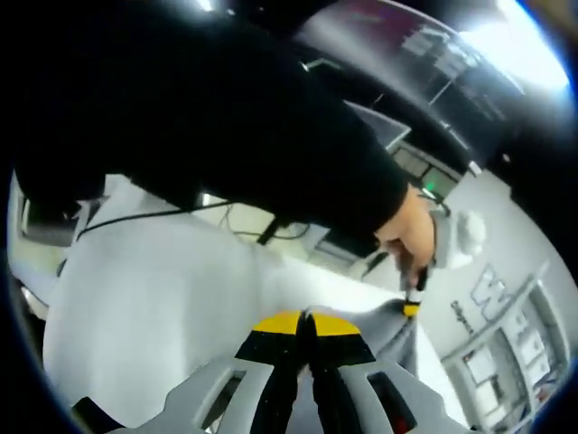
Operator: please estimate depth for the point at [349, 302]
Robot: 46.8cm.
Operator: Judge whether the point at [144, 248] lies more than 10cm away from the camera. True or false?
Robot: True.
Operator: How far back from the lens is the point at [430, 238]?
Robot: 20.2cm.
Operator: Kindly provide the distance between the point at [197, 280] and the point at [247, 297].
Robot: 8.2cm.
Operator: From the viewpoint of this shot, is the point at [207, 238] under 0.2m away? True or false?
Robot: False.
